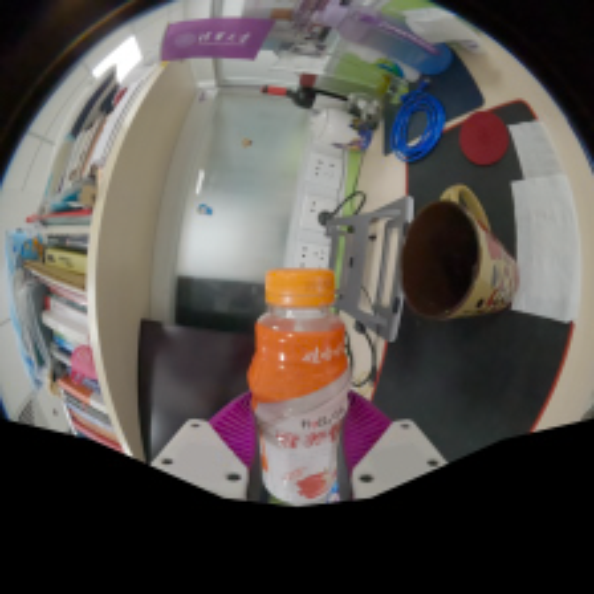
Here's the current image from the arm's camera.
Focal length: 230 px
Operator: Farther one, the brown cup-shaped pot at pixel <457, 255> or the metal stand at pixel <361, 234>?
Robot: the metal stand
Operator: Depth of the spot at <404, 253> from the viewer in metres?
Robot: 0.181 m
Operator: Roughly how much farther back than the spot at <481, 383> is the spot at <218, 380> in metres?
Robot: 0.287 m
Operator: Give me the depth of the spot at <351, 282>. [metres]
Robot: 0.414 m
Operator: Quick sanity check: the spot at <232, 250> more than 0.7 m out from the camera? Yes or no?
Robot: no
